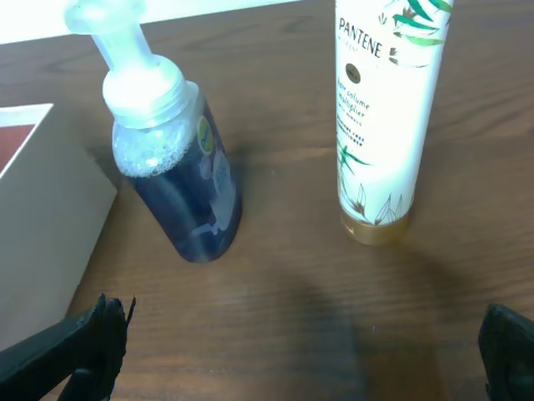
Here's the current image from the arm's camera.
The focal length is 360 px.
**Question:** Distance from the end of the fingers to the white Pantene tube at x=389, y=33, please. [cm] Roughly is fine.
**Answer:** 11 cm

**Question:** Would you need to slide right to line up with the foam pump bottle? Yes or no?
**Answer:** no

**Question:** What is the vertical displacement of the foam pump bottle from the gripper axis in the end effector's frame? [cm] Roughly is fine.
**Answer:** up: 2 cm

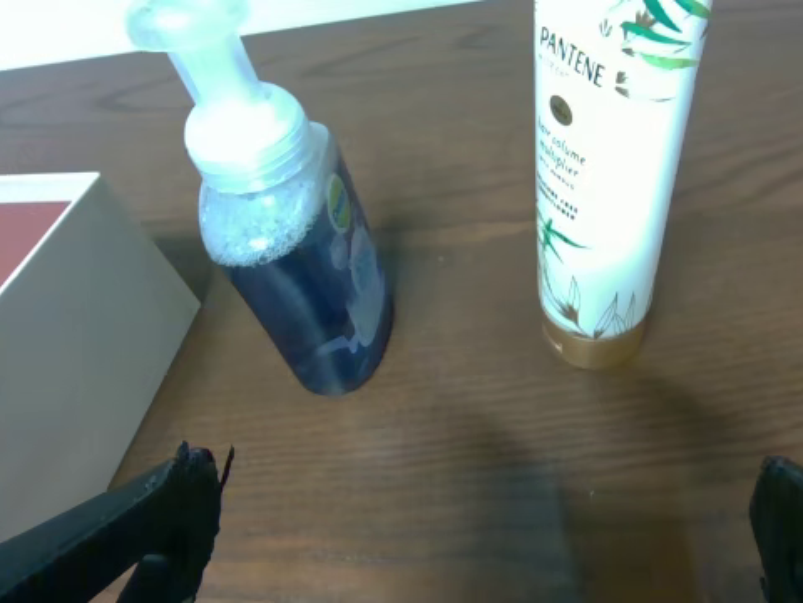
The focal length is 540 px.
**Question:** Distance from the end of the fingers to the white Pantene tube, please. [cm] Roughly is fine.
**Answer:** 11 cm

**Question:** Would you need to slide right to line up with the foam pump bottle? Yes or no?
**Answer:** no

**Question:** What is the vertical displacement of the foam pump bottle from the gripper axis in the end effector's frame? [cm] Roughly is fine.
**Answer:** up: 2 cm

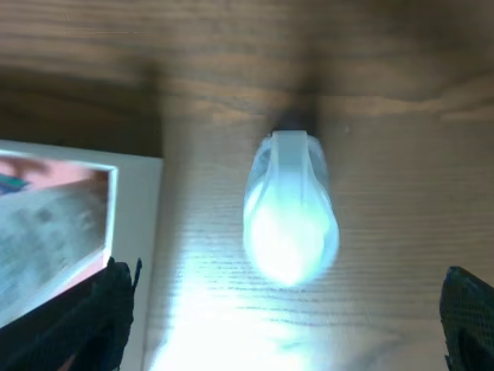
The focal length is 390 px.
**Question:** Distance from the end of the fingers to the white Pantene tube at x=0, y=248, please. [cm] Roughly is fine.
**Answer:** 14 cm

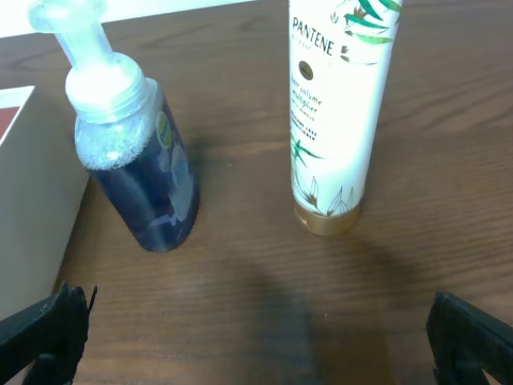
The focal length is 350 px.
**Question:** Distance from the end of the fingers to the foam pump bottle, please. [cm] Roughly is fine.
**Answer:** 13 cm

